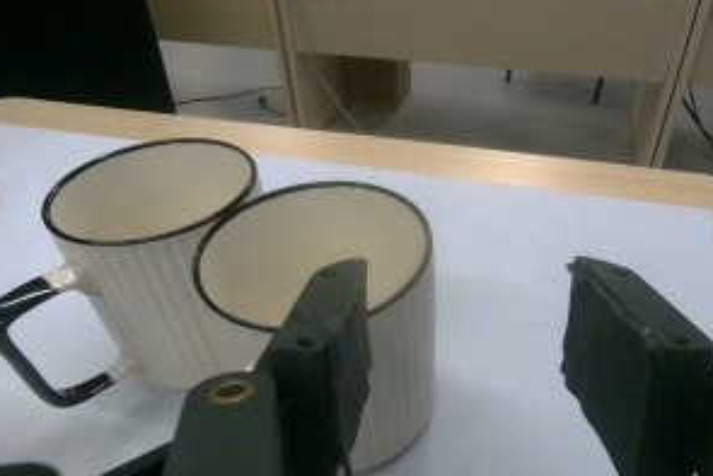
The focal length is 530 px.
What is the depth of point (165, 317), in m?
0.22
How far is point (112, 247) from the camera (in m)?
0.19
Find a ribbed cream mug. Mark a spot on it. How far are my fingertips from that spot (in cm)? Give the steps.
Where the fingertips would meet: pixel (464, 294), depth: about 11.2 cm
Ribbed cream mug: pixel (136, 204), depth: about 25.9 cm
Forward = object depth - fingertip depth = 25.9 - 11.2 = 14.7 cm
Right of the fingertips: about -15.0 cm
Down from the fingertips: about -3.6 cm
Straight-line distance = sqrt(forward^2 + right^2 + down^2) = sqrt(14.7^2 + (-15.0)^2 + (-3.6)^2) = 21.3 cm
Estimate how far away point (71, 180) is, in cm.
23.4
